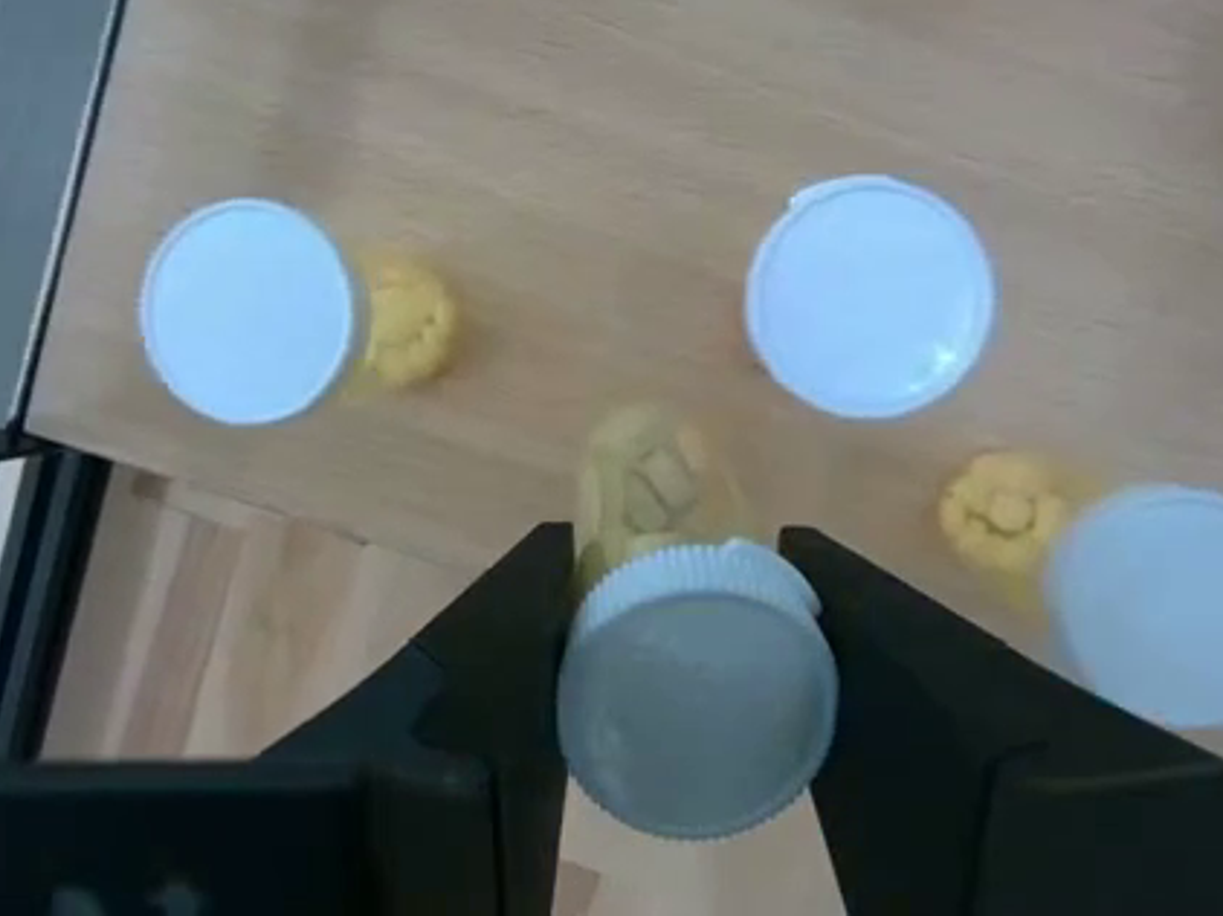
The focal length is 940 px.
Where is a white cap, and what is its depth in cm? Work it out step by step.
Location: (870, 294)
Opposite edges: (749, 297), (995, 297)
Apparent span = 995 - 749 = 246 px
Real span: about 2.6 cm
Depth = focal length * real span / apparent span = 940 * 2.6 / 246 = 9.9 cm
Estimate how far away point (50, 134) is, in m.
0.163
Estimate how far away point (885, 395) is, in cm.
10.1
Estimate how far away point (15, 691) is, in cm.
32.7
